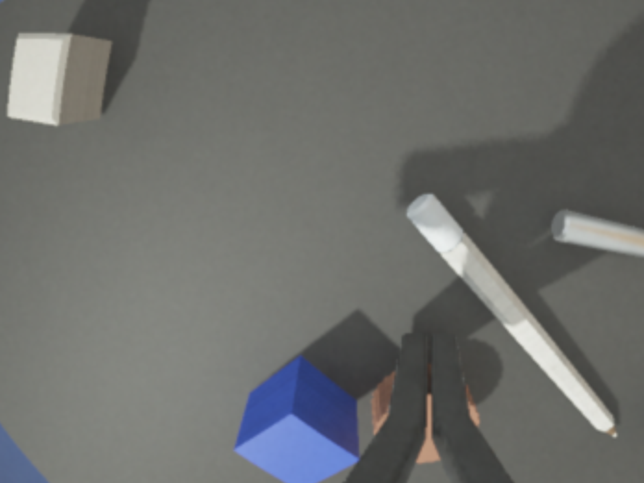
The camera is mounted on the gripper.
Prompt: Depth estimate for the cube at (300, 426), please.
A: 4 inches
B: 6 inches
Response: A

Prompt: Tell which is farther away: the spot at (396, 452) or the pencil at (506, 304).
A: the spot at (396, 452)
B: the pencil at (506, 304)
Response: B

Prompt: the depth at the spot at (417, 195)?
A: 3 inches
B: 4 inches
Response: B

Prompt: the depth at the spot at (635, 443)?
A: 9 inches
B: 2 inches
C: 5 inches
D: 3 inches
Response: C

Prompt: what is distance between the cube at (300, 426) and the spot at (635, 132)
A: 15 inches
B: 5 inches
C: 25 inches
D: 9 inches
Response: B

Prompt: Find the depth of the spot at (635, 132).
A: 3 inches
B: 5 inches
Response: A

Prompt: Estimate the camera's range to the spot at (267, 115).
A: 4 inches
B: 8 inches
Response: A

